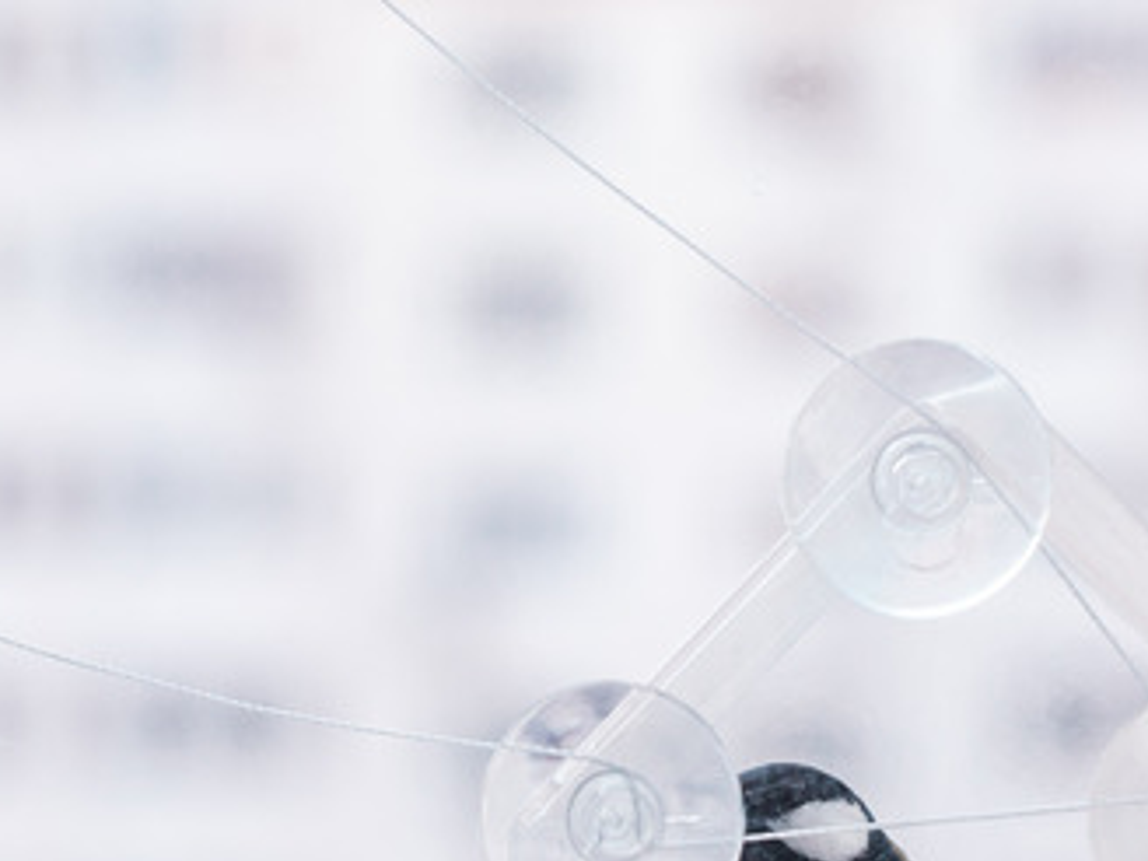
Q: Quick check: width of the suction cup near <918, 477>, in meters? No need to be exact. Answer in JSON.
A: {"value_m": 0.05}
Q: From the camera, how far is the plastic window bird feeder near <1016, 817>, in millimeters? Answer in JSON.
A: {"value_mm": 627}
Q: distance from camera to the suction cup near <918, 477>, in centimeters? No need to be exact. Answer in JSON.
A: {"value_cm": 60}
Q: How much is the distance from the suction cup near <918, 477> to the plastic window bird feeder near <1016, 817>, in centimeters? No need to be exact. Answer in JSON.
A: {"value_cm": 7}
